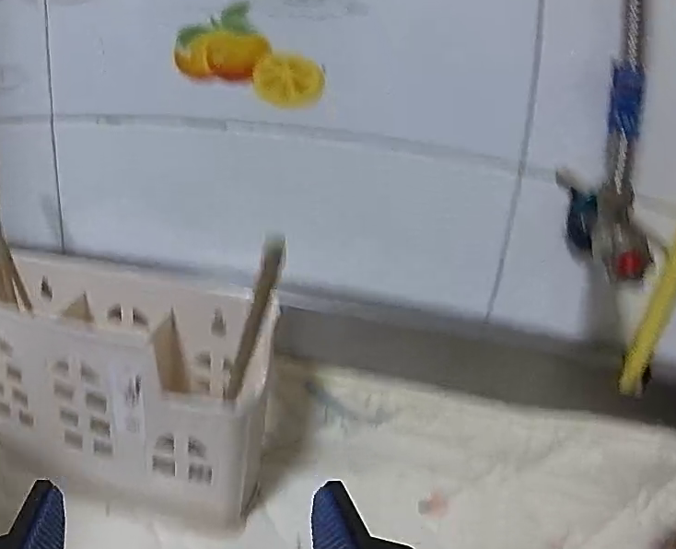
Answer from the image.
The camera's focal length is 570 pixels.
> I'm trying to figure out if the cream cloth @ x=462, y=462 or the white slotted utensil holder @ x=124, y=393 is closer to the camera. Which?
white slotted utensil holder
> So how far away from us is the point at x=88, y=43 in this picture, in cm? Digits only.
34.5
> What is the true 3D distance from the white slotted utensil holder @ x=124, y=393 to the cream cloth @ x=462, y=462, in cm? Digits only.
24.4
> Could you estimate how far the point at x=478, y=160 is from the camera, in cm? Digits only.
35.5
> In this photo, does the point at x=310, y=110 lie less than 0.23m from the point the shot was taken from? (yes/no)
no
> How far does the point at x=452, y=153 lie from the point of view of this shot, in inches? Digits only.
14.0
